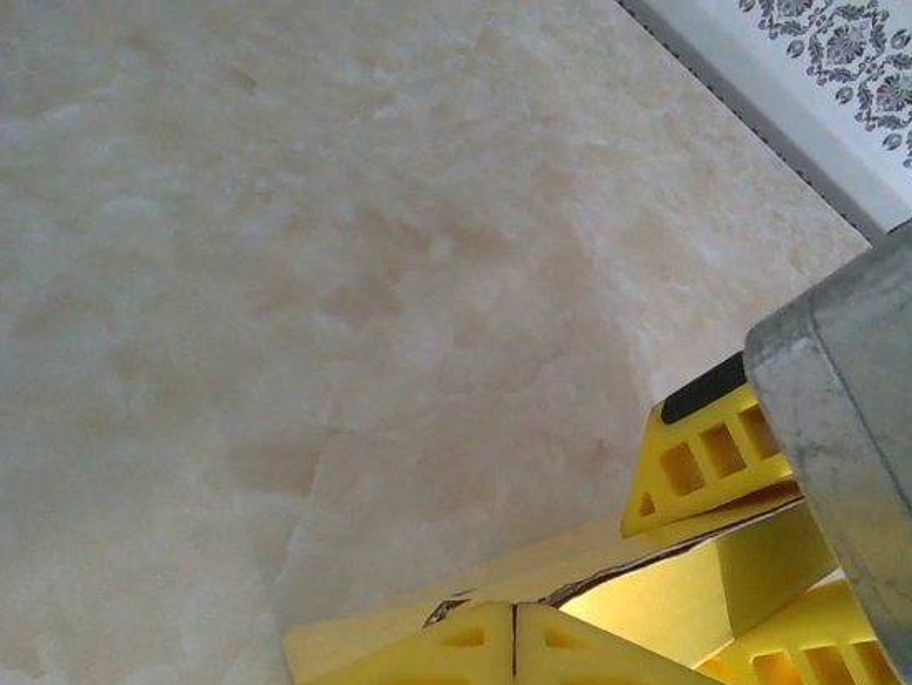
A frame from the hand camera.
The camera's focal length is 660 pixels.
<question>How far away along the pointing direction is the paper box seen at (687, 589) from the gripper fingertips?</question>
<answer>around 1.2 in</answer>
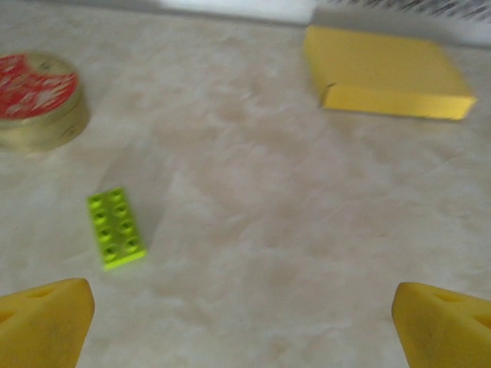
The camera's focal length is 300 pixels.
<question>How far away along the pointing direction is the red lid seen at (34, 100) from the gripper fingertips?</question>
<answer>around 7.7 in</answer>
